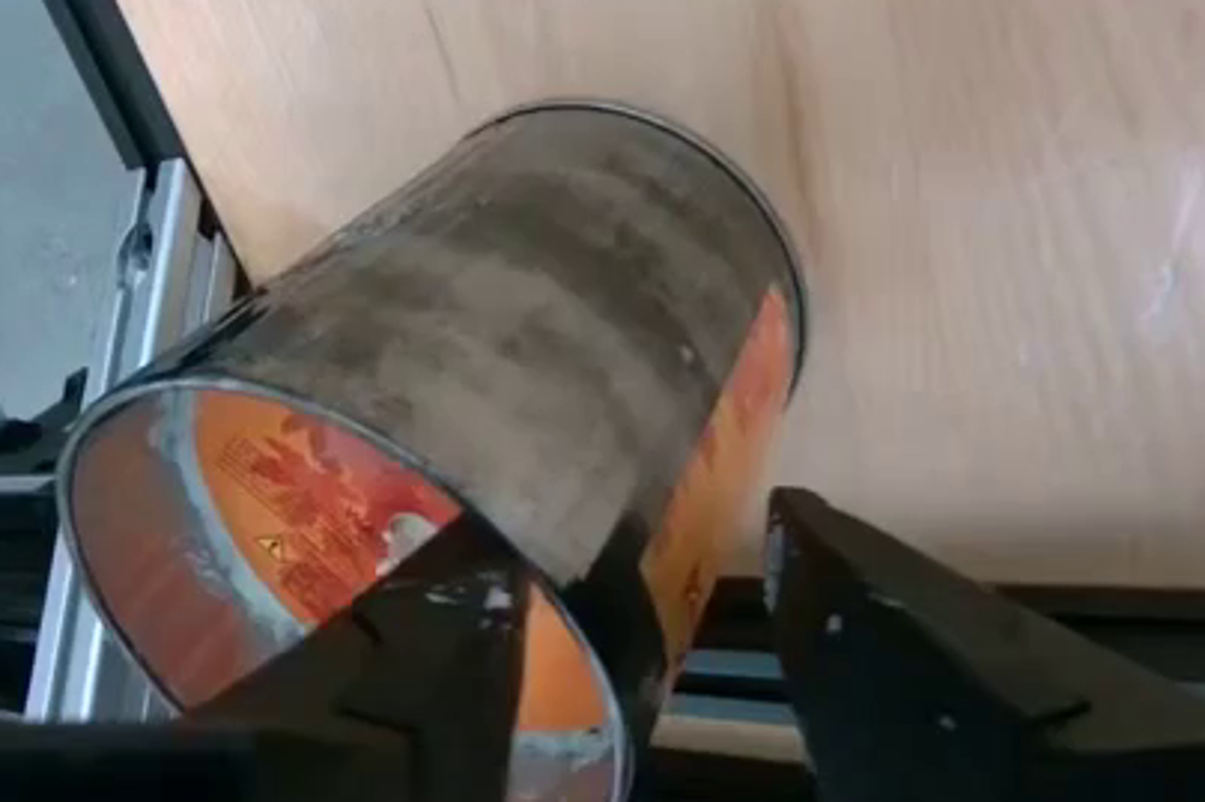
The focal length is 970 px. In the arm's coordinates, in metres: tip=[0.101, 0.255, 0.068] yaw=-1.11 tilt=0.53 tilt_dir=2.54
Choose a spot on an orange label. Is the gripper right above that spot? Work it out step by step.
Orange label: at (717, 481)
Spot straight below the gripper: (643, 529)
Gap right in the image ≈ 0.002 m
Gap up in the image ≈ -0.009 m (measured parallel to the ground, though from here the point appears above the landing spot)
Image right, in the arm's axes = (cos(yaw), sin(yaw)) = (cos(-1.11), sin(-1.11)) = (0.445, -0.896)
Image up, in the arm's axes = (-sin(yaw), cos(yaw)) = (0.896, 0.445)
Move = gap right * image right + gap up * image up = 0.002 * (0.445, -0.896) + (-0.009) * (0.896, 0.445) = (-0.007, -0.006) m
Goal = tip + move = (0.101, 0.255) + (-0.007, -0.006) = (0.094, 0.249) m
Distance to move = sqrt((-0.007)^2 + (-0.006)^2) = 0.009 m
Lined up (within 0.02 m)? 0.009 < 0.02, so yes
